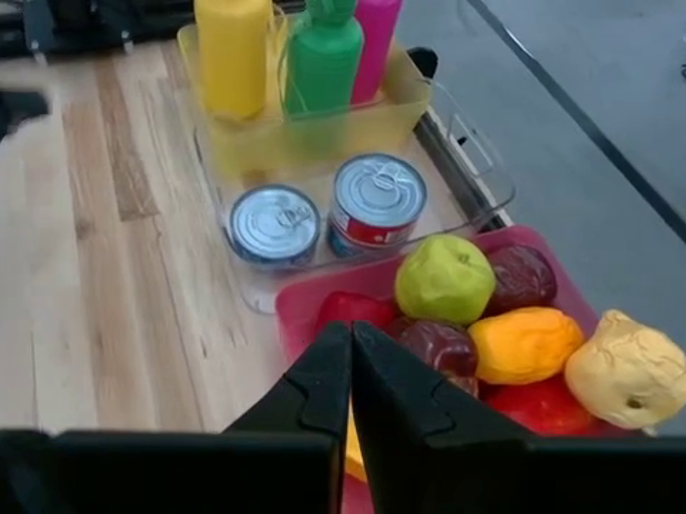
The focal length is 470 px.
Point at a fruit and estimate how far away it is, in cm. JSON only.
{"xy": [629, 370], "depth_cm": 30.7}
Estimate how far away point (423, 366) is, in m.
0.080
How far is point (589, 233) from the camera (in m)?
1.633
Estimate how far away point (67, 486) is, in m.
0.036
